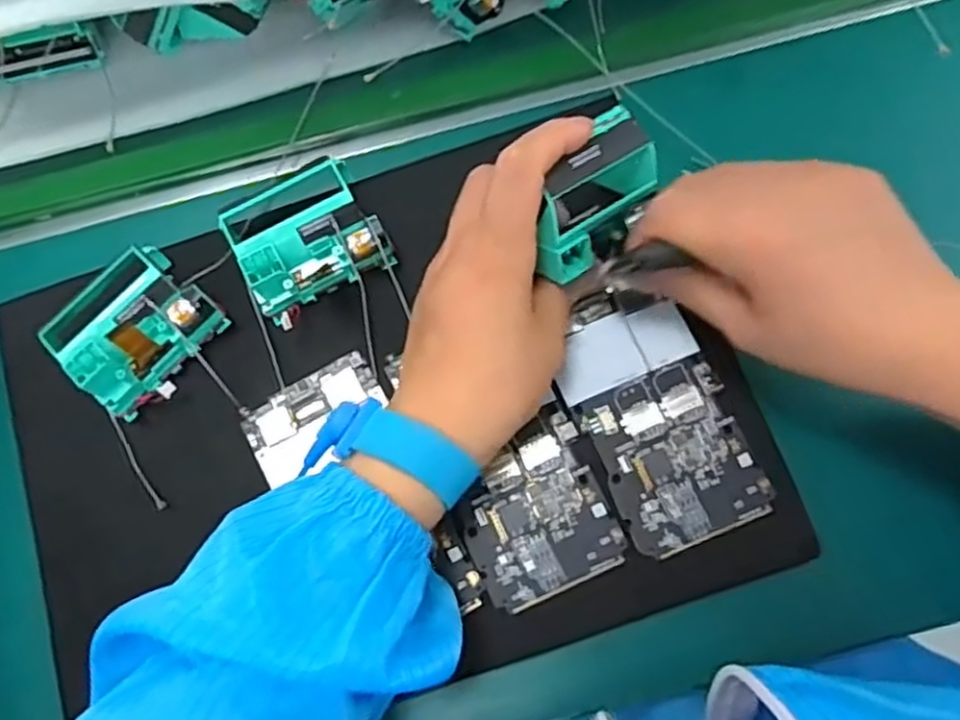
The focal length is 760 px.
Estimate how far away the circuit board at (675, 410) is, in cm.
35.3
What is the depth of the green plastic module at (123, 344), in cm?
36.4
